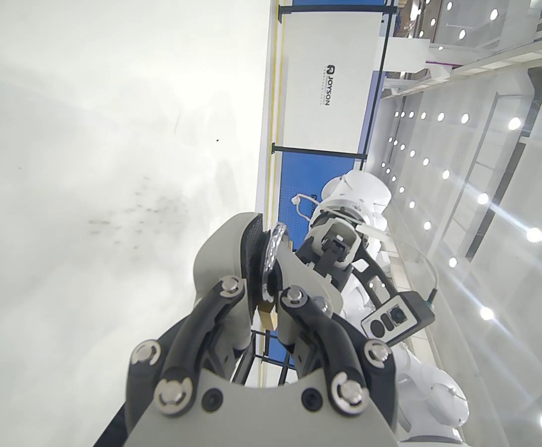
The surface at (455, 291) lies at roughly six hundred thirty-five centimetres from the camera.
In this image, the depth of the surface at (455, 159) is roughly six hundred sixty-one centimetres.
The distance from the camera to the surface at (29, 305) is fifteen centimetres.
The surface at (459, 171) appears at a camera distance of six hundred forty-six centimetres.
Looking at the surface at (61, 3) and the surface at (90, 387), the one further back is the surface at (90, 387).
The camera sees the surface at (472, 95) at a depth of six hundred sixteen centimetres.
